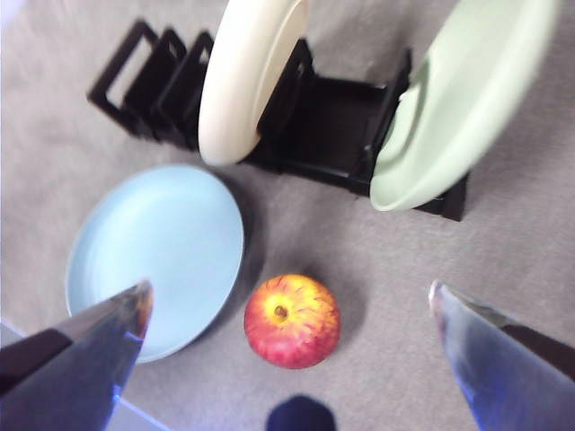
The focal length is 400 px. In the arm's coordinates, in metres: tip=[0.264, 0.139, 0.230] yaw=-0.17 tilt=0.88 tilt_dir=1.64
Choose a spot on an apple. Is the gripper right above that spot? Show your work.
Apple: pixel (292, 320)
Going straight down, the gripper lands at: (368, 370)
Error right in the picture ~ -0.046 m
Error up in the picture ~ 0.029 m
Picture right, in the arm's axes = (cos(yaw), sin(yaw)) = (cos(-0.17), sin(-0.17)) = (0.986, -0.169)
Picture up, in the arm's axes = (-sin(yaw), cos(yaw)) = (0.169, 0.986)
Move = error right * picture right + error up * picture up = -0.046 * (0.986, -0.169) + 0.029 * (0.169, 0.986) = (-0.040, 0.036) m
Target = tip + move = (0.264, 0.139) + (-0.040, 0.036) = (0.224, 0.175) m
Length of the move = sqrt((-0.040)**2 + 0.036**2) = 0.054 m
Lined up (within 0.02 m)? 0.054 >= 0.02, so no
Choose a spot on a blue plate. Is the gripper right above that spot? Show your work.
Blue plate: pixel (154, 256)
Going straight down, the gripper lands at: (368, 370)
Error right in the picture ~ -0.213 m
Error up in the picture ~ 0.117 m
Picture right, in the arm's axes = (cos(yaw), sin(yaw)) = (cos(-0.17), sin(-0.17)) = (0.986, -0.169)
Picture up, in the arm's axes = (-sin(yaw), cos(yaw)) = (0.169, 0.986)
Move = error right * picture right + error up * picture up = -0.213 * (0.986, -0.169) + 0.117 * (0.169, 0.986) = (-0.190, 0.151) m
Target = tip + move = (0.264, 0.139) + (-0.190, 0.151) = (0.074, 0.290) m
Length of the move = sqrt((-0.190)**2 + 0.151**2) = 0.243 m
Lined up (within 0.02 m)? 0.243 >= 0.02, so no
